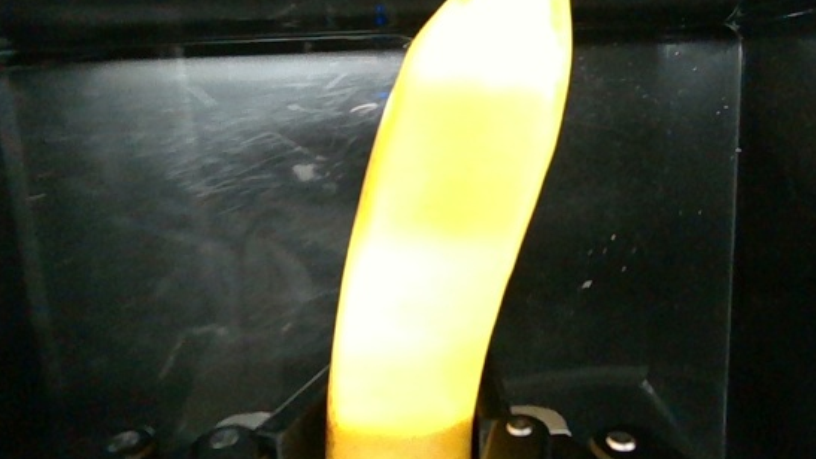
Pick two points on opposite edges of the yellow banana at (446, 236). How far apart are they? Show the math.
Real span ≈ 3.4 cm
Opposite edges: (355, 216), (518, 253)
Span in pixels = √((518 − 355)² + (253 − 216)²) = 167 px
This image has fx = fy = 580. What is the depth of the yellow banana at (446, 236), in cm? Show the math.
Distance = focal length × real span / span in pixels = 580 × 3.4 / 167 = 11.8 cm
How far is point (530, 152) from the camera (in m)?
0.113
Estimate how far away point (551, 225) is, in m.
0.253
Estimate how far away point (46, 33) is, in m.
0.199
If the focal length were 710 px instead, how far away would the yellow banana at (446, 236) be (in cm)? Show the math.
Distance = focal length × real span / span in pixels = 710 × 3.4 / 167 = 14.5 cm
